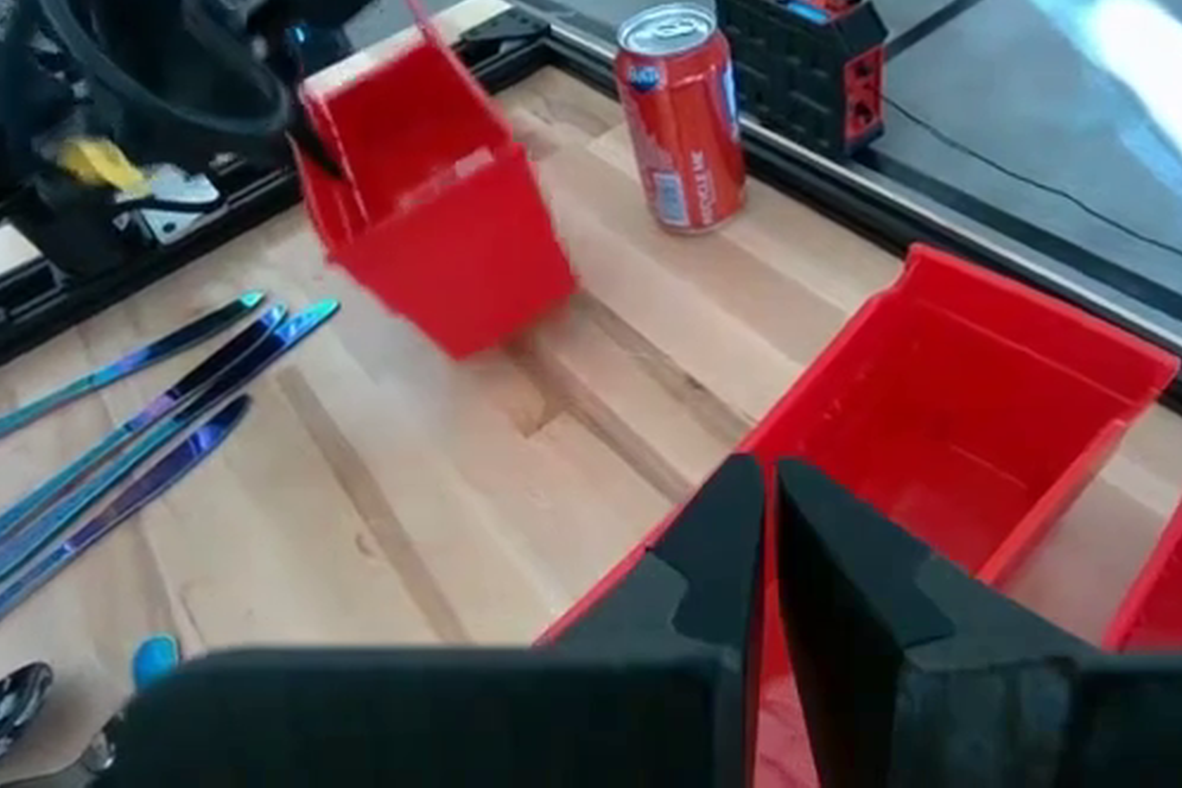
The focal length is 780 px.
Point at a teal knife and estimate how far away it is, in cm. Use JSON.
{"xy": [205, 328], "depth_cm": 50.0}
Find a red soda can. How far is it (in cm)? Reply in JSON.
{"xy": [672, 65], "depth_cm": 40.8}
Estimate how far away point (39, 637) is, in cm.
37.3
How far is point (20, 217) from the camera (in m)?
0.482
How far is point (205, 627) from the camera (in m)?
0.363
